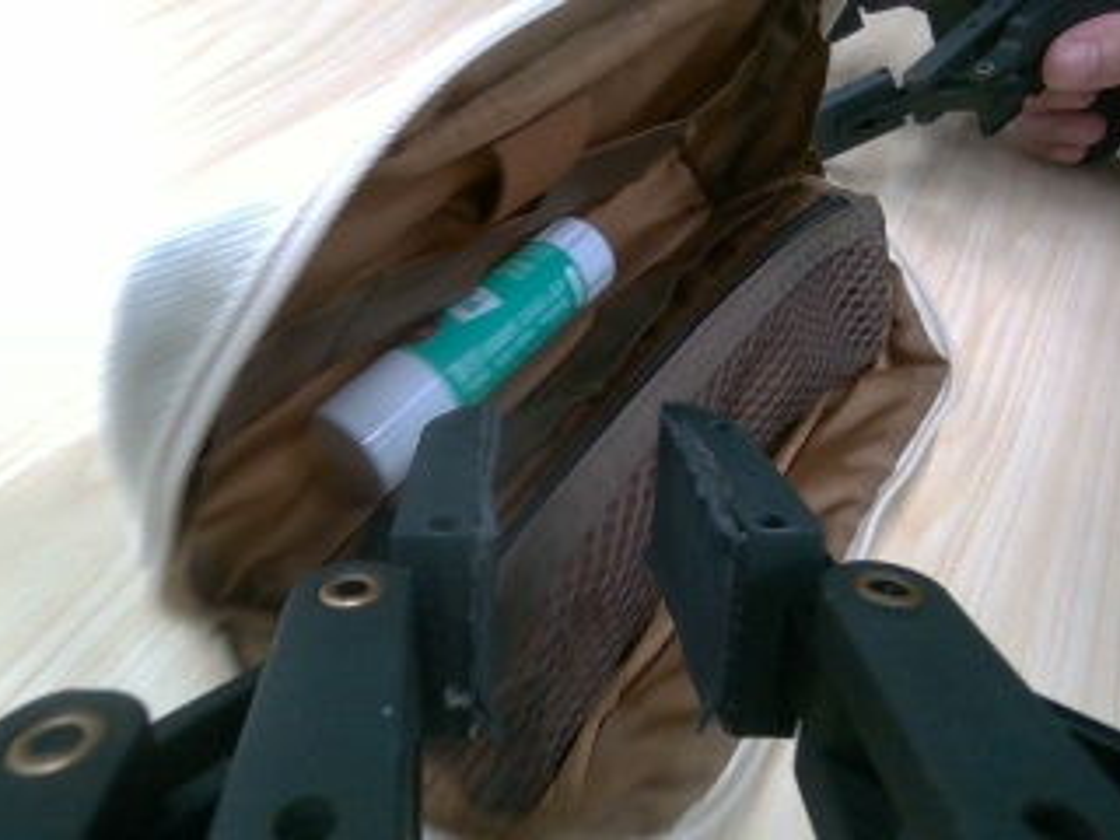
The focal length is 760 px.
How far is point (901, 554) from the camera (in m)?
0.204
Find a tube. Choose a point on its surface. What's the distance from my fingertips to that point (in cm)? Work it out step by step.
Where the fingertips would meet: at (569, 470), depth ≈ 11.4 cm
Tube: at (474, 351), depth ≈ 19.0 cm
Ahead = object depth - fingertip depth = 19.0 - 11.4 = 7.6 cm
Right of the fingertips ≈ -1.7 cm
Down from the fingertips ≈ -2.5 cm
Total distance = √(ahead² + right² + down²) = √(7.6² + (-1.7)² + (-2.5)²) = 8.2 cm
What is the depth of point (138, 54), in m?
0.294
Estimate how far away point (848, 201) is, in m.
0.221
